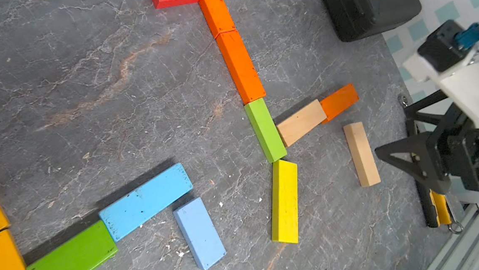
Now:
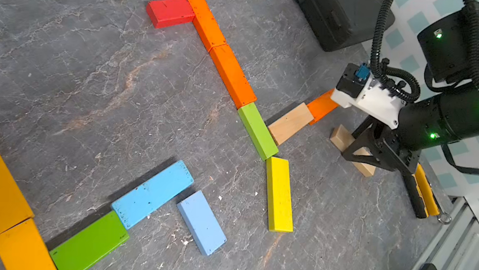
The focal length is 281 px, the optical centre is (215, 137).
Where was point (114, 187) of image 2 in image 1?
[104, 192]
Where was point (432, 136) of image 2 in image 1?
moved
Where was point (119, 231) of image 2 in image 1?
[106, 244]
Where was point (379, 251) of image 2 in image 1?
[386, 262]
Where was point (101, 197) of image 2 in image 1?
[88, 203]
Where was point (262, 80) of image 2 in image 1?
[273, 72]
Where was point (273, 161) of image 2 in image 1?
[280, 164]
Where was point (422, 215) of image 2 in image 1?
[433, 224]
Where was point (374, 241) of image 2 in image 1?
[381, 251]
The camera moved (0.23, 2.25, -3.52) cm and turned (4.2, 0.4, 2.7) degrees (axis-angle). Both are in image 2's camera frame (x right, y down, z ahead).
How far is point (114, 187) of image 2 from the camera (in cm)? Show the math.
Match in image 1: (104, 192)
Lens distortion: small
Corrected for the turn = (104, 192) rotated by (-4.2, -0.4, -2.7) degrees = (103, 219)
Shift in y = 219 - 187 = 32 px
Pixels from centre = 219 - 137 = 82 px
Depth = (focal length * move down - pixels from centre * move ahead) / shift = (281 * 2.25 - 82 * (-3.52)) / 32 = (632.25 - (-288.64)) / 32 = 920.89 / 32 = 28.8 cm
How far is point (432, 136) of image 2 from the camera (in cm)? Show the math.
Match in image 1: it moved, so can't triangulate
Depth by eye ≈ 34.3 cm
